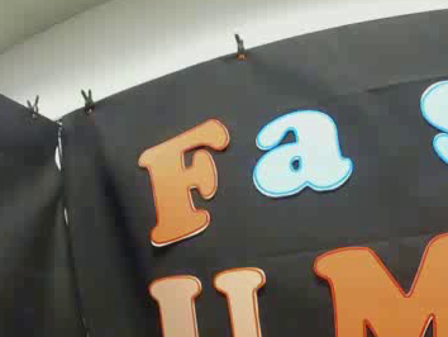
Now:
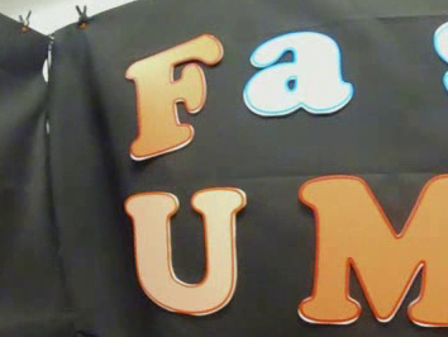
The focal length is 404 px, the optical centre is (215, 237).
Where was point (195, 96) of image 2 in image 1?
[207, 182]
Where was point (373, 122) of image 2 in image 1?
[374, 193]
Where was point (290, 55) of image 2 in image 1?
[291, 135]
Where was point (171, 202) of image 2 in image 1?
[194, 284]
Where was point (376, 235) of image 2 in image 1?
[387, 296]
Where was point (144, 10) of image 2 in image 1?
[149, 95]
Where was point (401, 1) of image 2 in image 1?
[387, 70]
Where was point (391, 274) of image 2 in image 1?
[404, 329]
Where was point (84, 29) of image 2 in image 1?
[91, 115]
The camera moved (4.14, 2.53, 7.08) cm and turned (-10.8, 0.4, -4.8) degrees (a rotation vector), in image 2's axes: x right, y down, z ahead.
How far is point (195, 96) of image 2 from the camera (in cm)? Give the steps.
In image 1: (207, 182)
Lens distortion: too large to triangulate
Depth ≈ 94.5 cm
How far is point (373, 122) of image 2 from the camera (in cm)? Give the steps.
In image 1: (374, 193)
Lens distortion: too large to triangulate
Depth ≈ 75.2 cm
